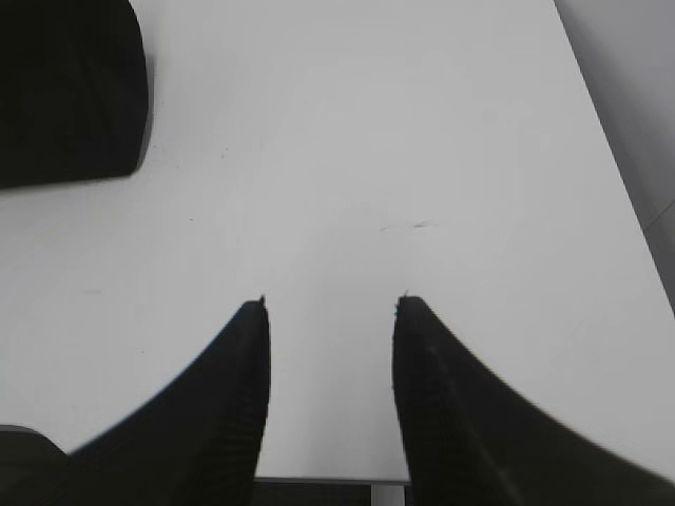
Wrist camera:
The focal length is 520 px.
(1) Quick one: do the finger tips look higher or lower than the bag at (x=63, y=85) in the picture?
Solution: lower
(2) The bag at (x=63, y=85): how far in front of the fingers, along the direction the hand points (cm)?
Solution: roughly 24.8 cm
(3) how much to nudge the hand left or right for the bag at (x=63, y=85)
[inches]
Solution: 6.6 in to the left
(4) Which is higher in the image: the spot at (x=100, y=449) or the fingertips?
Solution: the fingertips
